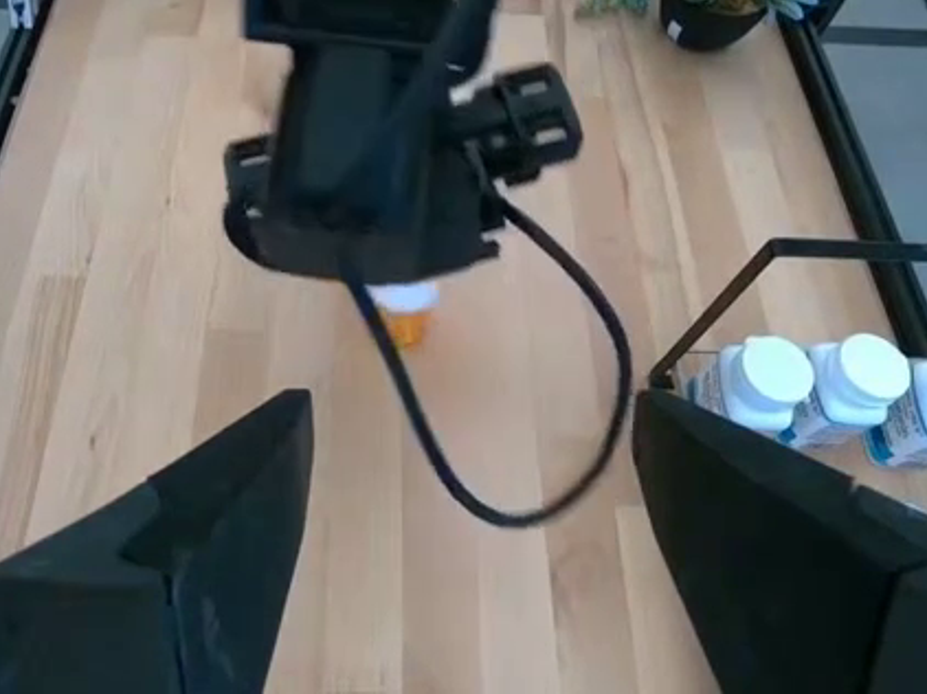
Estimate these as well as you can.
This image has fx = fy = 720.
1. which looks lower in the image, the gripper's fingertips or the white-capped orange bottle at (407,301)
The gripper's fingertips.
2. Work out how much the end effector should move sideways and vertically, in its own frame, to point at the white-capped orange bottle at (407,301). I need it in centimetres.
0.7 left, 11.3 down
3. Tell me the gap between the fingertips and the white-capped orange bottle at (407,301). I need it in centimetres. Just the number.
35.5
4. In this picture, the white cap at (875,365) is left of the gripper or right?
right
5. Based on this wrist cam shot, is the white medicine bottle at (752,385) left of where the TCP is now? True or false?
False.
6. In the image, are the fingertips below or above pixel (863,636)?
Above.
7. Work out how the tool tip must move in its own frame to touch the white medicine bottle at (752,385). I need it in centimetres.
17.9 right, 12.6 down, 24.6 forward
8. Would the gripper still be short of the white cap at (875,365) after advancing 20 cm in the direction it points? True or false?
True.
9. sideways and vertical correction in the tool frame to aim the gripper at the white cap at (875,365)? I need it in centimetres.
25.0 right, 11.9 down
